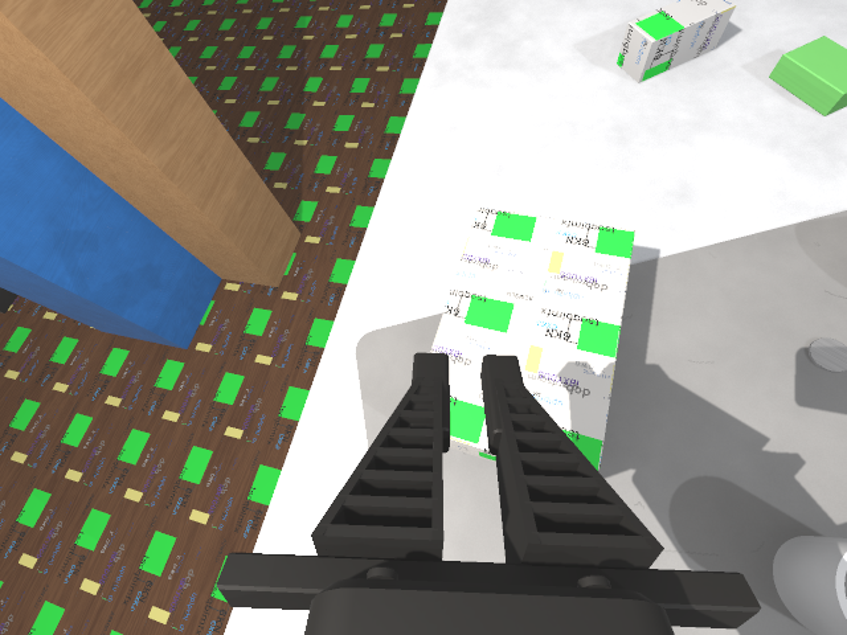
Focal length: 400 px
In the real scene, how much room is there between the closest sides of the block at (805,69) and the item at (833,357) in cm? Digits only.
19.0
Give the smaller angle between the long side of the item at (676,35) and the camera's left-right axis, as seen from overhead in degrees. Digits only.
23
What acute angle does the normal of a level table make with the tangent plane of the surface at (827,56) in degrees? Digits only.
90
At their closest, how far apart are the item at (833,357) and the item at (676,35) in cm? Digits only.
24.8
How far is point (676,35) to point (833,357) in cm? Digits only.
26.8
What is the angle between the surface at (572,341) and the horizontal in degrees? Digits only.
0
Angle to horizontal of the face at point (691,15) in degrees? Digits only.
1
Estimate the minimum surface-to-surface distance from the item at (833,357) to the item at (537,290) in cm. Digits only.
11.2
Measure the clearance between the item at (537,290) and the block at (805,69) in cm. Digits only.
21.5
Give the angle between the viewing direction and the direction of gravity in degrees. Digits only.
26
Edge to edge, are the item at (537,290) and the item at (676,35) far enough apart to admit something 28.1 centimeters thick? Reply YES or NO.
NO
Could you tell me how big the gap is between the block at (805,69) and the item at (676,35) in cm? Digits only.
5.2
